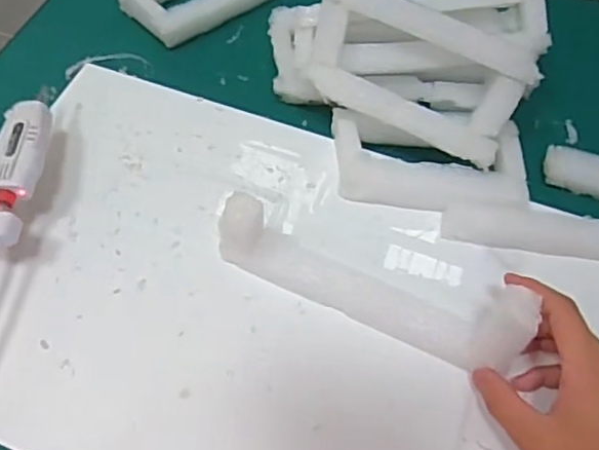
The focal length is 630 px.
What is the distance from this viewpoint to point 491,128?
1.555 feet

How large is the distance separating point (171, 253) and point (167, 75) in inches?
7.23

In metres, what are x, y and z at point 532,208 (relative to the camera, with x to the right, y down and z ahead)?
(0.174, -0.013, 0.472)

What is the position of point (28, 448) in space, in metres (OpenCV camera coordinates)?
(-0.171, 0.139, 0.409)

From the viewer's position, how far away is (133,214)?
48.0 centimetres

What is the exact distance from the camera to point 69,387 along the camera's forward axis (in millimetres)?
425

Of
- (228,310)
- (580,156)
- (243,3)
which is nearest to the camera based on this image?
(228,310)

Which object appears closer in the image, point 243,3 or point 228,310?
point 228,310

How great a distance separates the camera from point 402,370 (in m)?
0.423

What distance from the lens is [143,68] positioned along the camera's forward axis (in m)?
0.562

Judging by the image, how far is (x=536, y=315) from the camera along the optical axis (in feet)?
1.213

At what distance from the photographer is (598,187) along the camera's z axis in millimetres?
490

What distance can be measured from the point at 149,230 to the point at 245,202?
10.1 centimetres

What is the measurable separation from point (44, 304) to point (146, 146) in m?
0.148

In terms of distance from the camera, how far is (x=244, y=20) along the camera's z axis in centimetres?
59.3

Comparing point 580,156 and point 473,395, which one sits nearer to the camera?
point 473,395

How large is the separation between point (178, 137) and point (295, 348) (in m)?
0.201

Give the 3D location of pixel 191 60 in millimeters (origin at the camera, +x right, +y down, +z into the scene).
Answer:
(-101, -153, 574)

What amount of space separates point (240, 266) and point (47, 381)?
0.148 metres

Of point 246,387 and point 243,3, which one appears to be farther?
point 243,3

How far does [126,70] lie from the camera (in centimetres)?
55.7

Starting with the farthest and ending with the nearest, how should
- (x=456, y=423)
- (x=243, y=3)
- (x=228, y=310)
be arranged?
(x=243, y=3) → (x=228, y=310) → (x=456, y=423)

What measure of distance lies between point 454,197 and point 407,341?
0.119 m
